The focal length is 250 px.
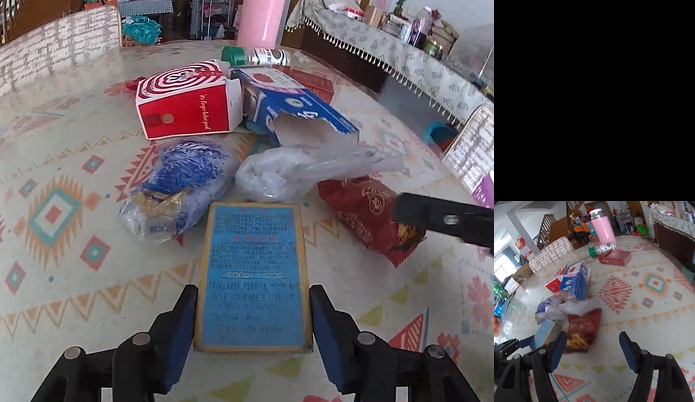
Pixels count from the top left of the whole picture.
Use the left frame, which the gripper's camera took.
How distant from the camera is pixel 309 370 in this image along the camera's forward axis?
4.09 inches

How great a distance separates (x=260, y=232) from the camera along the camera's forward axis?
0.13 meters

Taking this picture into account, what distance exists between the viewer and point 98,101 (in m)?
0.26

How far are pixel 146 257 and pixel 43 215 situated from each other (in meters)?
0.10

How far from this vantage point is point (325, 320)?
0.278ft

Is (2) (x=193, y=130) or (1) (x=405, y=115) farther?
(1) (x=405, y=115)

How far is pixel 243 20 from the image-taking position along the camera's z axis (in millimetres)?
340

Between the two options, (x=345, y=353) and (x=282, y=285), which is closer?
(x=345, y=353)

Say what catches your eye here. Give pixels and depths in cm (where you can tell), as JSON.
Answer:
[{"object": "blue-patterned plastic bag", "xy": [184, 177], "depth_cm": 14.1}, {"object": "tall pink bottle", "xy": [262, 12]}, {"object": "red snack bag", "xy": [369, 217], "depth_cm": 14.2}, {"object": "red carton", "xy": [188, 104], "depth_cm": 18.8}, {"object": "flat blue box", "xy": [252, 265], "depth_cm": 11.8}, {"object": "torn blue carton", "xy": [296, 112], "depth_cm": 16.7}]

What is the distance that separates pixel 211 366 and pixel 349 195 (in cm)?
13.2

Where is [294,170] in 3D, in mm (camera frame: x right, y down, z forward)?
(26, -17, 136)

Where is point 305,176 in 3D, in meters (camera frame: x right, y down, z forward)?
(0.033, -0.014, 0.137)

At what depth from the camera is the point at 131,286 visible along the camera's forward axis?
0.403ft

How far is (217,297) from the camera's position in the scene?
10.6 cm

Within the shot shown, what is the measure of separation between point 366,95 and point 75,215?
462 mm

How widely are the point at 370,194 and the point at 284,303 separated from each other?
0.09 metres

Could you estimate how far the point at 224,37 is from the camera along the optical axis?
309.6 centimetres

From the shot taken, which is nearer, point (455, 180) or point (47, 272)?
point (47, 272)
